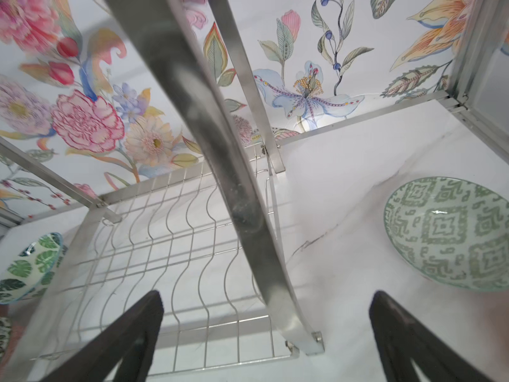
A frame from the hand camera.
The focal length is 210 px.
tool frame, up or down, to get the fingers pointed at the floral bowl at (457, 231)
Go down.
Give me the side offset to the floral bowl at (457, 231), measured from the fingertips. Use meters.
From here, 0.227 meters to the right.
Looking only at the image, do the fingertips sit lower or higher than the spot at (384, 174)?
The fingertips are lower in the image.
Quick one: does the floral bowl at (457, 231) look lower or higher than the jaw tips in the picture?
In the picture, the floral bowl at (457, 231) appears higher than the jaw tips.
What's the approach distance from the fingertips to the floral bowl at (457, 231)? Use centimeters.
About 14.1 centimeters along the axis.
